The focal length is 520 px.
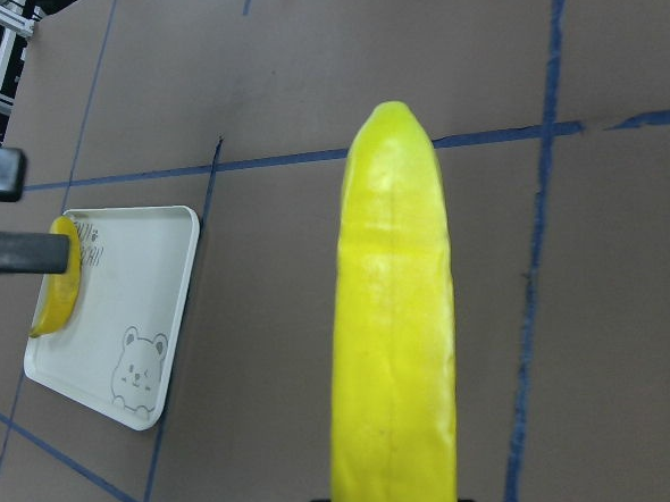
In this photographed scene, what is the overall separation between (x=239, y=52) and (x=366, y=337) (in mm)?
612

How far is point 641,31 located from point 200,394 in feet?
1.690

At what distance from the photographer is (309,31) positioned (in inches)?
23.00

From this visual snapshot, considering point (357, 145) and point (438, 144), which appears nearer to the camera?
point (357, 145)

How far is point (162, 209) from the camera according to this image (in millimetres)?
676

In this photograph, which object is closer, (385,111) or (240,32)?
(385,111)

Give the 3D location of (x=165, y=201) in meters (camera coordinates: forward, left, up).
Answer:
(0.699, 0.224, 0.065)

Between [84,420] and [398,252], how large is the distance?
0.705 metres

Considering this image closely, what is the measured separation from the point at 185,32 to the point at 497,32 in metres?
0.501

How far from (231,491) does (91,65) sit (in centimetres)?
80.1

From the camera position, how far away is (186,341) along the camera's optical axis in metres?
0.603

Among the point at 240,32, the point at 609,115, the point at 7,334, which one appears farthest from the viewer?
the point at 7,334

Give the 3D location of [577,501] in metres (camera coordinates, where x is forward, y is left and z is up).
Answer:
(0.322, -0.150, -0.155)

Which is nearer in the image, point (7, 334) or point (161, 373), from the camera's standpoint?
point (161, 373)

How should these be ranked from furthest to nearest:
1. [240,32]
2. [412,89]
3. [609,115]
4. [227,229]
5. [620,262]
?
[240,32]
[227,229]
[412,89]
[609,115]
[620,262]

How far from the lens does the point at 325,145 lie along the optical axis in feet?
1.736

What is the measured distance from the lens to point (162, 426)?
59.6 centimetres

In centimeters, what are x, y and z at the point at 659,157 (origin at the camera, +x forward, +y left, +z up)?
(33.4, -20.9, 6.0)

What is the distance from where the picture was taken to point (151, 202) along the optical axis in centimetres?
71.9

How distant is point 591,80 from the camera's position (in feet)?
1.221

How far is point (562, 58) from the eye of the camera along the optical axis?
38.9cm

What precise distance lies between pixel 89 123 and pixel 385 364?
92.3cm

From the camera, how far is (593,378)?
1.087ft
